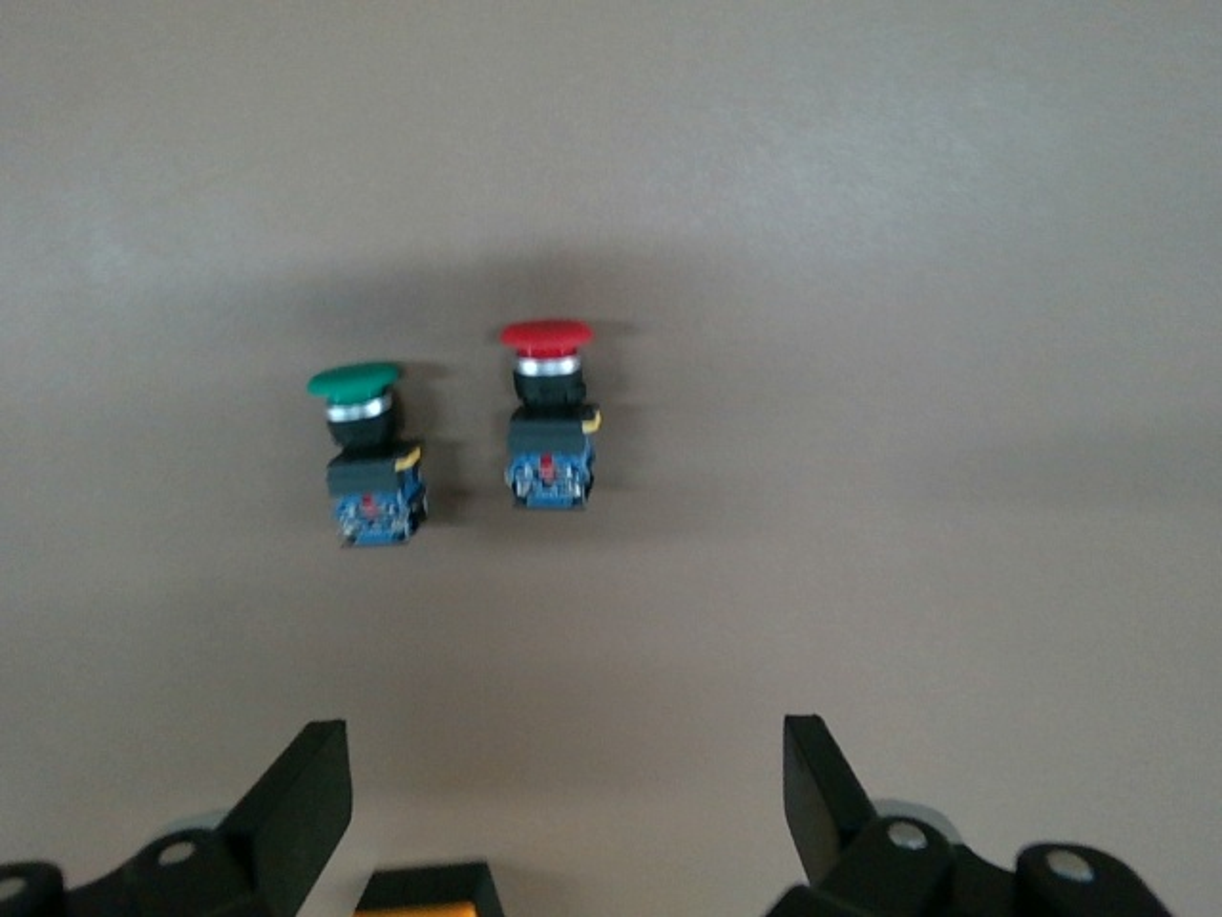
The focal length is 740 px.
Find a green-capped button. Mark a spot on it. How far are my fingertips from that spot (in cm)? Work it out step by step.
Where the fingertips would meet: pixel (566, 730), depth ≈ 16.4 cm
Green-capped button: pixel (354, 383), depth ≈ 31.3 cm
Ahead = object depth - fingertip depth = 31.3 - 16.4 = 14.9 cm
Right of the fingertips ≈ -10.0 cm
Down from the fingertips ≈ -9.3 cm
Distance = sqrt(ahead^2 + right^2 + down^2) = sqrt(14.9^2 + (-10.0)^2 + (-9.3)^2) = 20.2 cm
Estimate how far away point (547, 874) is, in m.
0.420
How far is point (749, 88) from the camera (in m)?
0.293
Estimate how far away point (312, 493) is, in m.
0.362
